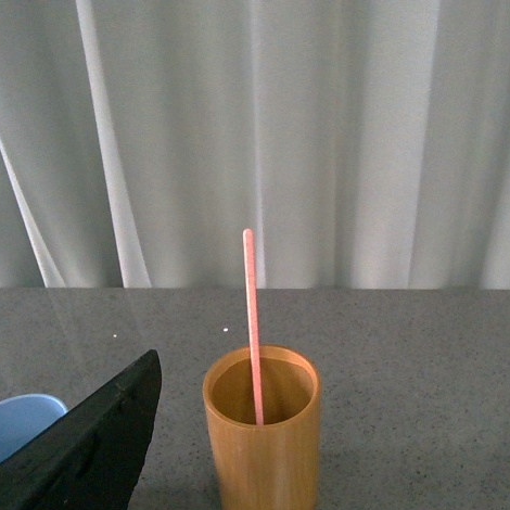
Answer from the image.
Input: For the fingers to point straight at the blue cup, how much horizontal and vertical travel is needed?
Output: Left 23 cm; down 20 cm
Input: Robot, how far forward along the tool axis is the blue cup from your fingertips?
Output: 14 cm
